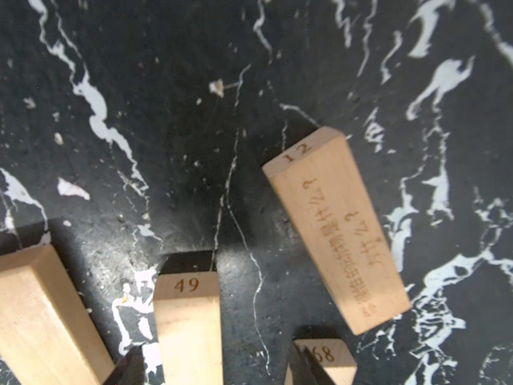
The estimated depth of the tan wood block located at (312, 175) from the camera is 8.5 centimetres.
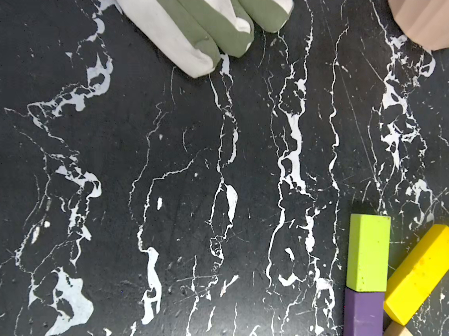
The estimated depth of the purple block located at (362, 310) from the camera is 22.0 centimetres.
